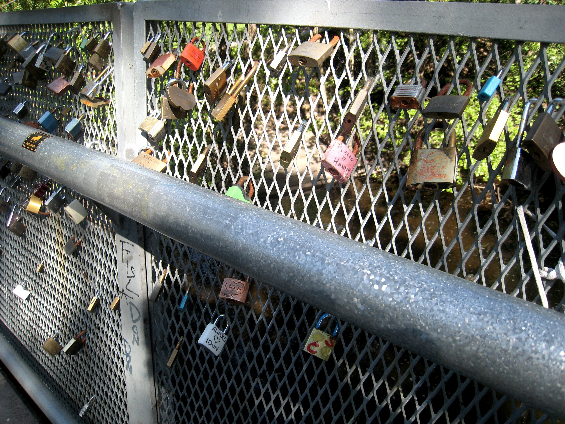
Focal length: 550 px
Prompt: distance camera the white padlock near (214, 337)
Answer in centimeters.
Response: 82.7

Prompt: Would you say the blue padlock near (490, 87) sits under 40cm away from the camera?
Response: nope

Prompt: how far the blue padlock near (490, 87) from the padlock near (520, 157)
Answer in centimeters.
Response: 7.7

Prompt: Range to the pink padlock near (341, 158), in centimeters?
Response: 65.5

Prompt: Which of these two is further from the camera: point (507, 335), point (539, 152)?
Response: point (539, 152)

Prompt: Find which of point (199, 116) and the padlock near (520, 157) lies farther from the camera.
Response: point (199, 116)

Prompt: Is point (481, 350) in excess of 30cm from the lens?
Response: yep

